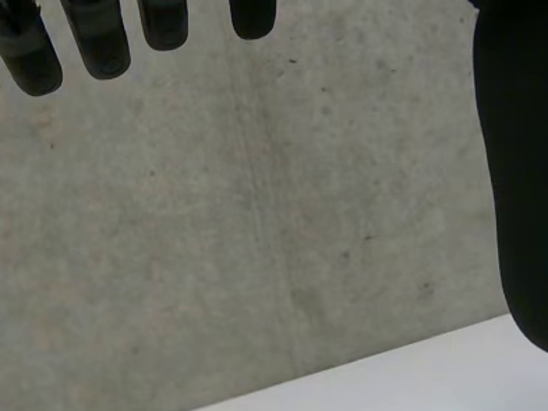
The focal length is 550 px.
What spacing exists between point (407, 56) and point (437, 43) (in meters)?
0.050

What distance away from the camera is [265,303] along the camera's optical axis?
29.16 inches

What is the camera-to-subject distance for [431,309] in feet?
2.643

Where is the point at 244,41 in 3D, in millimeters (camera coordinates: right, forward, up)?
(-38, 721, 213)

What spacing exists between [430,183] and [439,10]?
246 mm

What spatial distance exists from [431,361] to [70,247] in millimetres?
492

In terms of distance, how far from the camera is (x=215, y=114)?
2.348 ft

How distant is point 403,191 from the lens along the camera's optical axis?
78.8 centimetres

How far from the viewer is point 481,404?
23.23 inches

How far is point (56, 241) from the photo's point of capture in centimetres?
67.0

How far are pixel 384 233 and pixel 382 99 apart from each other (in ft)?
0.618

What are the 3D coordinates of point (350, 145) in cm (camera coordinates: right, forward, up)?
(10.6, 76.5, 8.2)

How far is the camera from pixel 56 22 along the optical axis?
0.663 metres

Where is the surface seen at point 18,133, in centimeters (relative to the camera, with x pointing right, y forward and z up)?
(-30.6, 65.5, 8.7)

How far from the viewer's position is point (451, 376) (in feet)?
2.192

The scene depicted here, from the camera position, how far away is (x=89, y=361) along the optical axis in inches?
26.93

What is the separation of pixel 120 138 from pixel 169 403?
351 millimetres

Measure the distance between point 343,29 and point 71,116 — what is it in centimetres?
37.6
